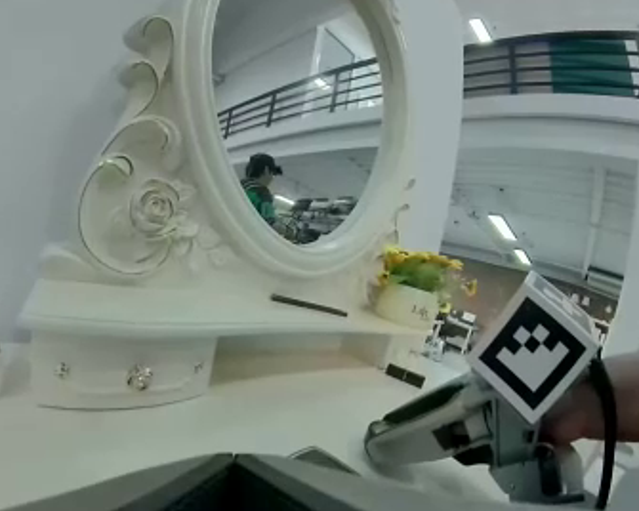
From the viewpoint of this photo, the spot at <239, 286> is 411 millimeters away.
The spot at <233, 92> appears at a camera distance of 5404 millimeters.
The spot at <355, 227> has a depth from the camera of 607 millimeters.
